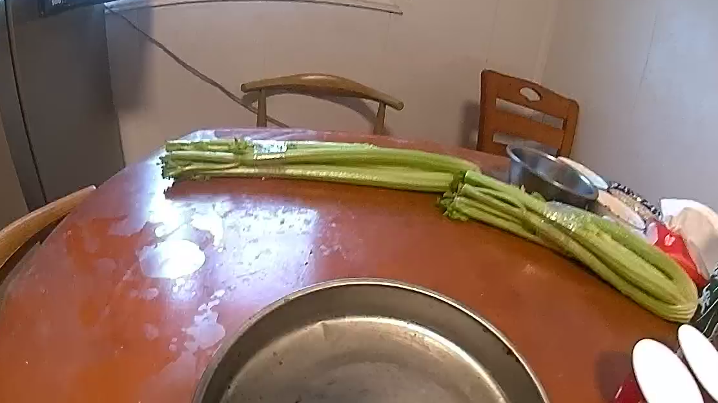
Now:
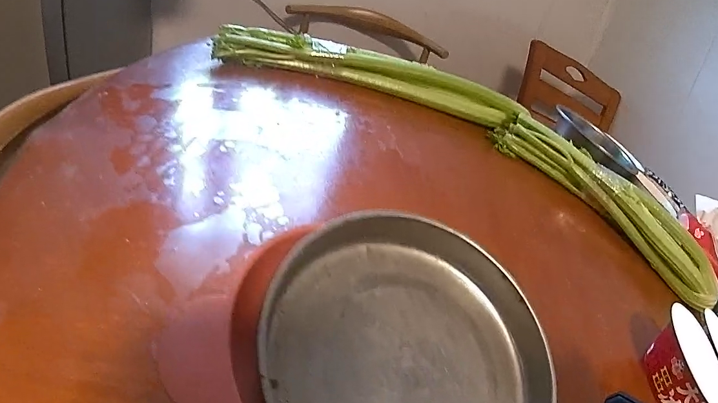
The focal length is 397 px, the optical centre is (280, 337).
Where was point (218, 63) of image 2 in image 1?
[169, 182]
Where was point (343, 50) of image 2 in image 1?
[284, 148]
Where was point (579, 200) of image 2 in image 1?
[538, 246]
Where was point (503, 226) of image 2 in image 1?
hidden
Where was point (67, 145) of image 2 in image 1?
[40, 297]
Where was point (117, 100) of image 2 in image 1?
[79, 241]
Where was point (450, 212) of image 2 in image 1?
hidden
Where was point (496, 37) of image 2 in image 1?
[448, 74]
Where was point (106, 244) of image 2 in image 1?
[83, 401]
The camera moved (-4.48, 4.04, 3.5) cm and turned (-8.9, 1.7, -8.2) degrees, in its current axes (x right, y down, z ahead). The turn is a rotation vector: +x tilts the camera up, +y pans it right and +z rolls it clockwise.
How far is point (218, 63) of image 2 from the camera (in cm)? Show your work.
Match in image 1: (169, 182)
Lens distortion: too large to triangulate
Estimated depth ≈ 38.0 cm
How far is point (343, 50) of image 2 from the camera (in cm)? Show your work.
Match in image 1: (284, 148)
Lens distortion: too large to triangulate
Estimated depth ≈ 36.9 cm
